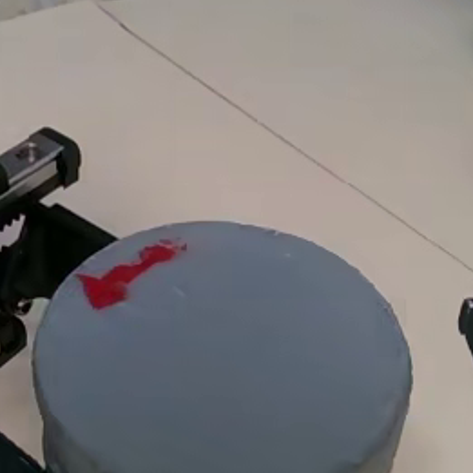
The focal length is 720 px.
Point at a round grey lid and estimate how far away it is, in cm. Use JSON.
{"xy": [223, 368], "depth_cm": 9.0}
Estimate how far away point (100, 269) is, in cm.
10.9
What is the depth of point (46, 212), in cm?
16.0
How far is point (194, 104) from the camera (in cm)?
54.0
